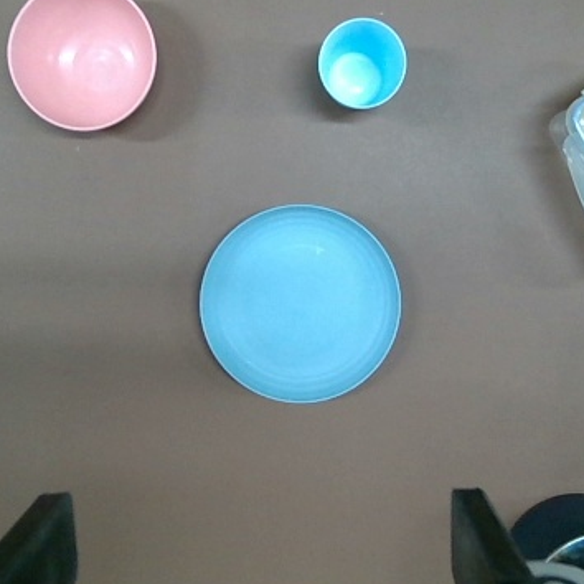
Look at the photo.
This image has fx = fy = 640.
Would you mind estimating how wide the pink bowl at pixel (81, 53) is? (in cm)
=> Maybe 13.3 cm.
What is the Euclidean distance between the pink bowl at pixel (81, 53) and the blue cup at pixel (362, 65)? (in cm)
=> My estimate is 27.4 cm.
